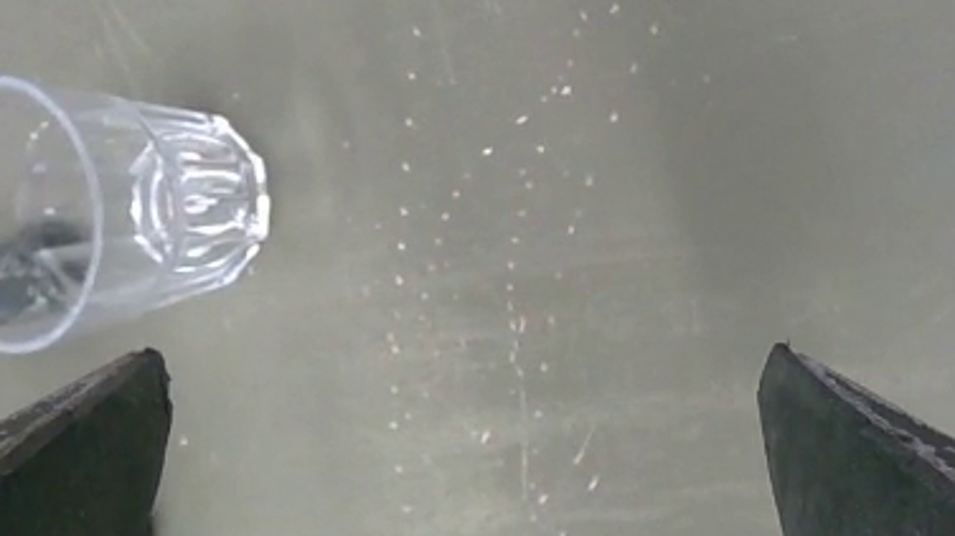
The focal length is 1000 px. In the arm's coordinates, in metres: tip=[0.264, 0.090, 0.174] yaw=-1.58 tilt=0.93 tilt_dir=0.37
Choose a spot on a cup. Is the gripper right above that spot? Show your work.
Cup: pixel (69, 212)
Going straight down, the gripper lands at: (716, 291)
Gap right in the image ≈ -0.224 m
Gap up in the image ≈ 0.021 m
Image right, in the arm's axes = (cos(yaw), sin(yaw)) = (cos(-1.58), sin(-1.58)) = (-0.009, -1.000)
Image up, in the arm's axes = (-sin(yaw), cos(yaw)) = (1.000, -0.009)
Move = gap right × image right + gap up × image up = -0.224 × (-0.009, -1.000) + 0.021 × (1.000, -0.009) = (0.023, 0.224) m
Goal = tip + move = (0.264, 0.090) + (0.023, 0.224) = (0.287, 0.314) m
Distance to move = √(0.023² + 0.224²) = 0.225 m
Lined up (within 0.02 m)? 0.225 ≥ 0.02, so no
